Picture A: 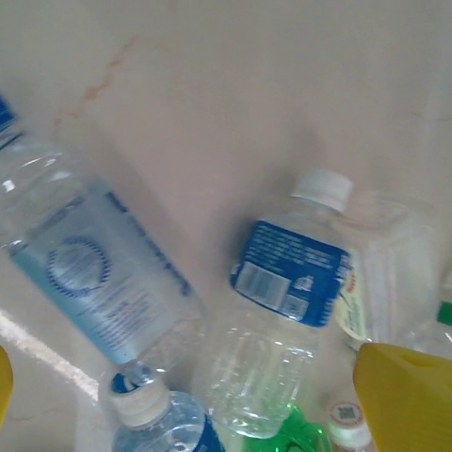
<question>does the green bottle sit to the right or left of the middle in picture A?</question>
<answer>right</answer>
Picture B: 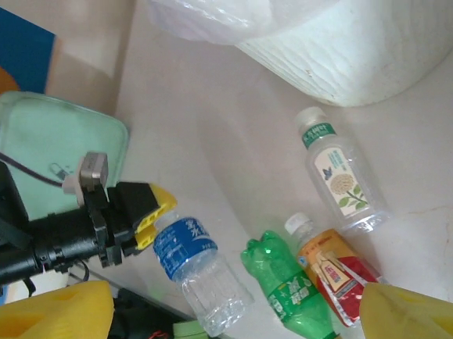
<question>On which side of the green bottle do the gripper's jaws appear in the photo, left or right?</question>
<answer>left</answer>
